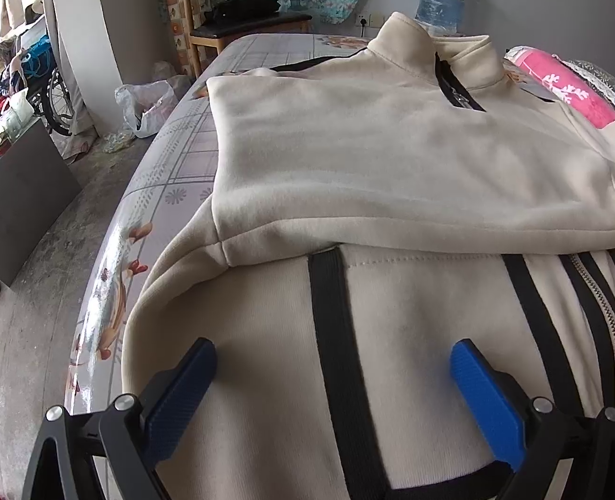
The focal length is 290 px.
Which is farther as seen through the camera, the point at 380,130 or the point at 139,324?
the point at 380,130

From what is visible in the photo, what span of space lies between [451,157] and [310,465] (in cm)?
18.8

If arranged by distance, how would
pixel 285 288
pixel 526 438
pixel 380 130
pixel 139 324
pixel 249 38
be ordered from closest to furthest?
1. pixel 526 438
2. pixel 139 324
3. pixel 285 288
4. pixel 380 130
5. pixel 249 38

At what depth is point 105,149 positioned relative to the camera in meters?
1.098

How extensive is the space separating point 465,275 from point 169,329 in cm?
13.8

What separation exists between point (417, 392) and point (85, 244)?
1063 mm

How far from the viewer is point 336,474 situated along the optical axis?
81mm

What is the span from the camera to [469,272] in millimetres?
126

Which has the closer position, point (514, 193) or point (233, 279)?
point (233, 279)

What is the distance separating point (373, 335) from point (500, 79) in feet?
1.185

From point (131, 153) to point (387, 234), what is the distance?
4.272 feet

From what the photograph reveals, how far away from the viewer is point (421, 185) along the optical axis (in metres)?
0.151

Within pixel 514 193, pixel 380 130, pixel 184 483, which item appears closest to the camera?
pixel 184 483

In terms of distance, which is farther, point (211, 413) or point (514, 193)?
point (514, 193)

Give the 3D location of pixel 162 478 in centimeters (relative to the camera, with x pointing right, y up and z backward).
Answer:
(-5.9, -8.6, -7.5)

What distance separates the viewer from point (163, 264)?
0.119 meters

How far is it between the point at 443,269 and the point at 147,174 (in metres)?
0.207

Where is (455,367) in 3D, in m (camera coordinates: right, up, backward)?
(0.057, -0.045, -0.095)

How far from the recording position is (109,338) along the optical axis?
118 mm

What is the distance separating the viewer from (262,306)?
0.123m

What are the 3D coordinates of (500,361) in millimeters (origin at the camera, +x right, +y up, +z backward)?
(84, -48, -100)

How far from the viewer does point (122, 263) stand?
0.143 meters

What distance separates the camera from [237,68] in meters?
0.305
